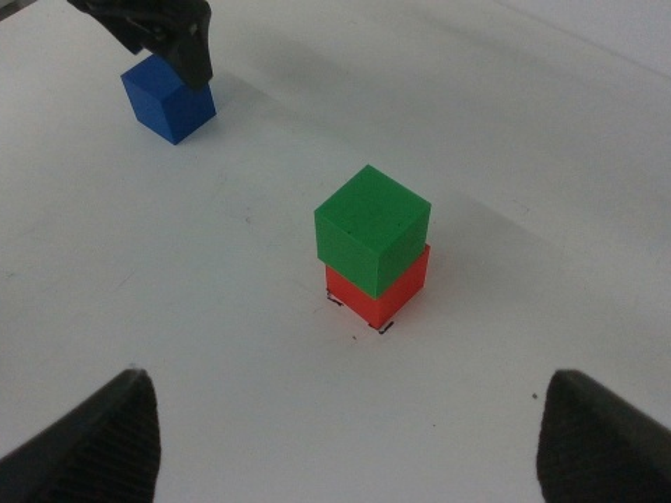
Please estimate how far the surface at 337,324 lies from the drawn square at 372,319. 0.026 m
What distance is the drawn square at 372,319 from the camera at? 0.439 m
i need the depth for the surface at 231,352 0.438 m
